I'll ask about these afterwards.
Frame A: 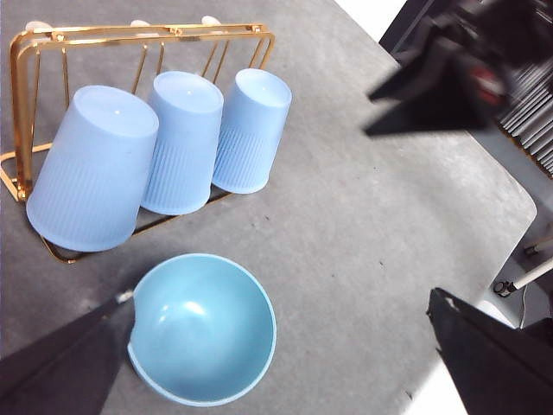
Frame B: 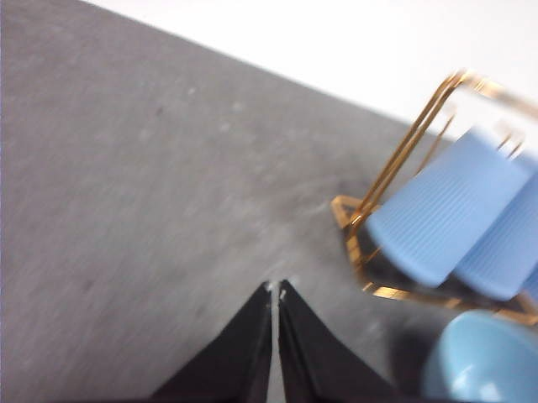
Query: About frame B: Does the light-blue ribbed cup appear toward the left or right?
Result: Right
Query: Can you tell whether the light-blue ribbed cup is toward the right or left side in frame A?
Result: Left
